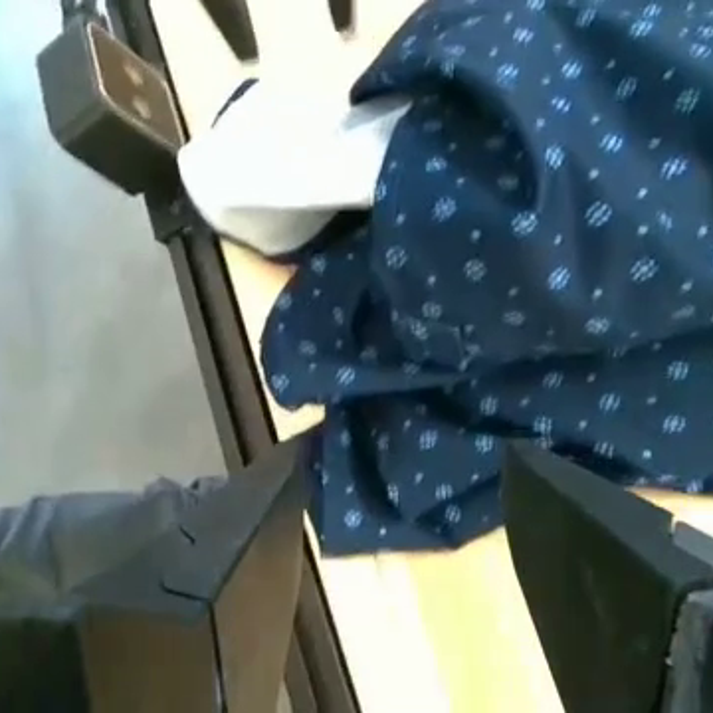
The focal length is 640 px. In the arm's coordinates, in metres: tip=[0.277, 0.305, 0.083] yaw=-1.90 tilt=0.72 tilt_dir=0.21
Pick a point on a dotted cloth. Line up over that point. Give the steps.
Dotted cloth: at (648, 284)
Going straight down, the gripper lands at: (505, 489)
Gap right in the picture ≈ 0.042 m
Gap up in the picture ≈ 0.039 m
Picture right, in the arm's axes = (cos(yaw), sin(yaw)) = (cos(-1.90), sin(-1.90)) = (-0.323, -0.946)
Picture up, in the arm's axes = (-sin(yaw), cos(yaw)) = (0.946, -0.323)
Move = gap right × picture right + gap up × picture up = 0.042 × (-0.323, -0.946) + 0.039 × (0.946, -0.323) = (0.023, -0.052) m
Target = tip + move = (0.277, 0.305) + (0.023, -0.052) = (0.300, 0.253) m
Length of the move = √(0.023² + (-0.052)²) = 0.057 m
Lined up before moving (within 0.02 m)? 0.057 ≥ 0.02, so no
